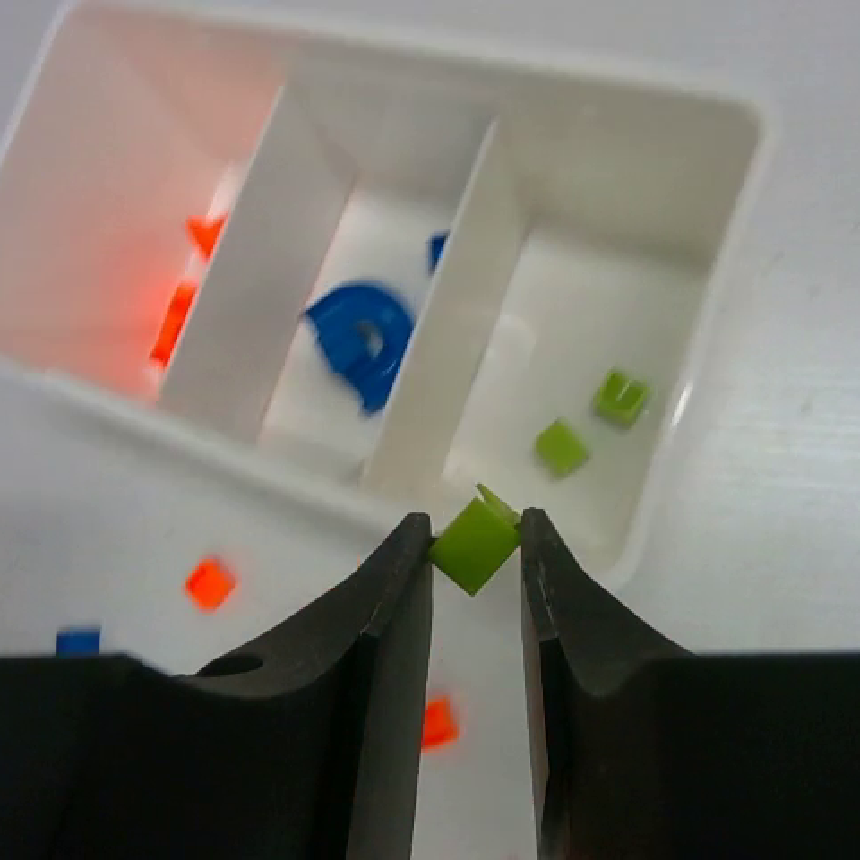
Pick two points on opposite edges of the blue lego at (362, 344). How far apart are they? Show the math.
Actual span: about 3.7 cm
Edge pixels: (331, 368), (407, 311)
Span in the image = sqrt((407 - 331)^2 + (368 - 311)^2) = 95 px
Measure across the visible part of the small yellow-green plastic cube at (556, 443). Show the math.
Actual span: about 1.8 cm
Edge pixels: (545, 428), (575, 468)
Span in the image = sqrt((575 - 545)^2 + (468 - 428)^2) = 50 px
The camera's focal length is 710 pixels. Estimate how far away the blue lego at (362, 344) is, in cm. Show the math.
Distance from the camera = focal length * actual span / span in the image = 710 * 3.7 / 95 = 27.7 cm
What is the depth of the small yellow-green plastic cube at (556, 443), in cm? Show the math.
Distance from the camera = focal length * actual span / span in the image = 710 * 1.8 / 50 = 25.6 cm
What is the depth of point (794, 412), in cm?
25.5
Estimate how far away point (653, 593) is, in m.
0.26
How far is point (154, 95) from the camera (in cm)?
29.6
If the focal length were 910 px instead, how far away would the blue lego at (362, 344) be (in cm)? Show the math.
Distance from the camera = focal length * actual span / span in the image = 910 * 3.7 / 95 = 35.4 cm
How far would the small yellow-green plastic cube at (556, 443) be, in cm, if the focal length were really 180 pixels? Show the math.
Distance from the camera = focal length * actual span / span in the image = 180 * 1.8 / 50 = 6.5 cm
